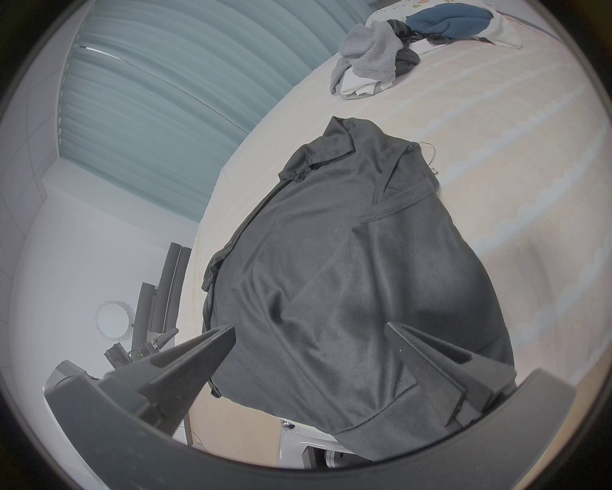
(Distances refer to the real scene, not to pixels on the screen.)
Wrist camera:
Question: How far would I have to move to get from point (262, 126) to point (374, 389) in a straight line? Round it. Spell it out.
Answer: one hundred sixteen centimetres

Question: Which sits further from the lens, point (281, 205) or point (336, 241)?
Answer: point (281, 205)

Question: Which of these is closer to the viewer: point (374, 389) or point (331, 231)?
Answer: point (374, 389)

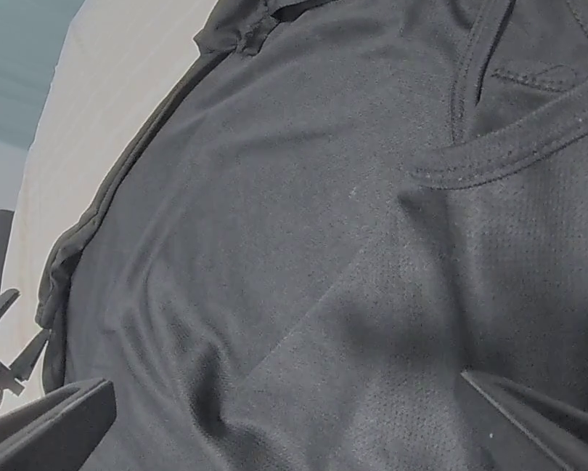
Question: How far would I have to move to get from point (262, 166) to point (460, 61) in a straight line? Round it. Spell it out.
Answer: twelve centimetres

Question: Which sits further from the lens, point (74, 360) or point (262, 166)?
Answer: point (74, 360)

Question: Which of these is closer to the viewer: point (247, 95) or point (54, 259)?
Answer: point (247, 95)

